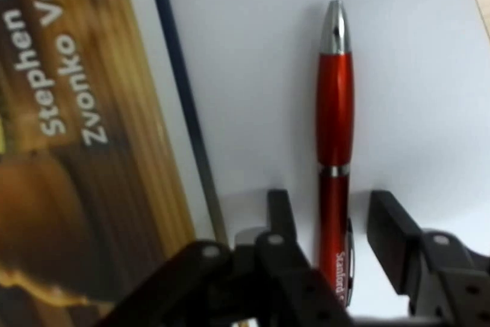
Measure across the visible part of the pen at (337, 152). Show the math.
True span ~ 1.2 cm
Edge pixels: (317, 152), (351, 152)
Span in pixels = 351 - 317 = 34 px
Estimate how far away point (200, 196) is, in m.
0.167
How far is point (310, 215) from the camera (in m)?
0.175
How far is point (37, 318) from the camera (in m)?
0.159
